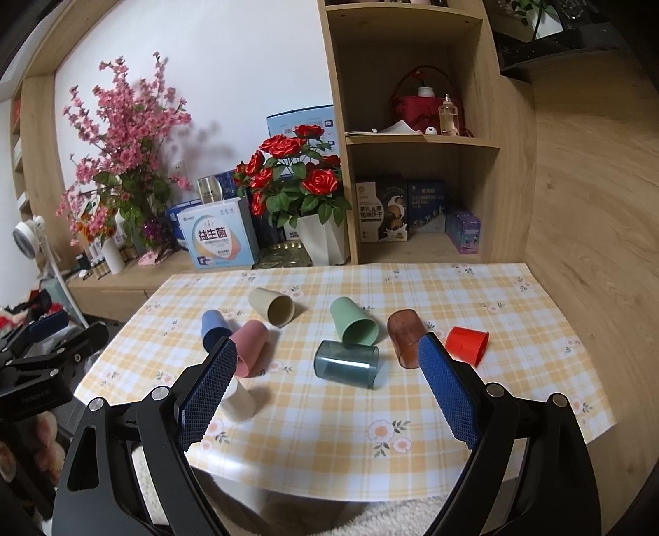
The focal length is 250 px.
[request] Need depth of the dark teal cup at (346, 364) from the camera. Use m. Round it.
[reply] The camera is 0.36 m from the dark teal cup at (346, 364).
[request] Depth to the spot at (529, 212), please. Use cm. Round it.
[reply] Approximately 54 cm.
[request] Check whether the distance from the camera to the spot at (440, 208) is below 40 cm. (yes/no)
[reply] No.
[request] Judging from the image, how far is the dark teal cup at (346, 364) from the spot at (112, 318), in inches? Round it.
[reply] Looks like 56 in.
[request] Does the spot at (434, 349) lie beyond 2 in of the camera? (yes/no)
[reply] Yes.
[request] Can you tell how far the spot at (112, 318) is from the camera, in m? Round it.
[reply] It's 1.06 m away.
